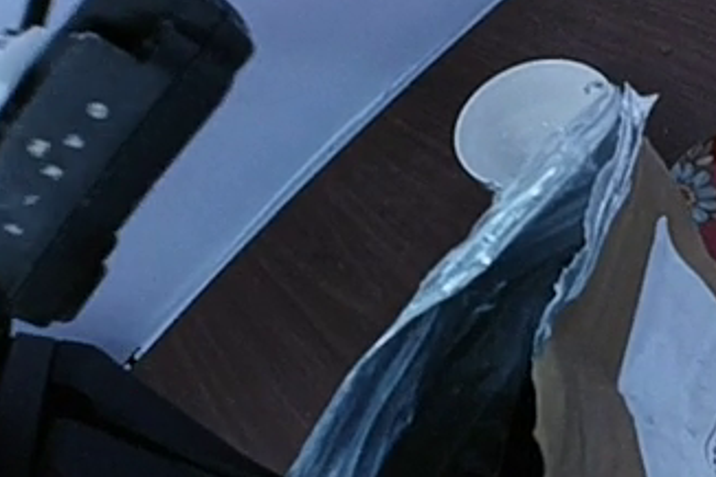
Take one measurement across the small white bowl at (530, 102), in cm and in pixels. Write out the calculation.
True span ≈ 11.0 cm
Edge pixels: (463, 164), (572, 61)
Span in pixels = √((572 − 463)² + (164 − 61)²) = 150 px
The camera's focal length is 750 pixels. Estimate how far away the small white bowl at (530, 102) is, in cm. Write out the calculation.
Distance = focal length × true span ÷ span in pixels = 750 × 11.0 ÷ 150 = 55.0 cm
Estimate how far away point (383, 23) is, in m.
0.67
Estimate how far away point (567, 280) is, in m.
0.15
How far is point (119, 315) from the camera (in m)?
0.66
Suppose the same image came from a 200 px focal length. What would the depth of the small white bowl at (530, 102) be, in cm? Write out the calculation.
Distance = focal length × true span ÷ span in pixels = 200 × 11.0 ÷ 150 = 14.7 cm
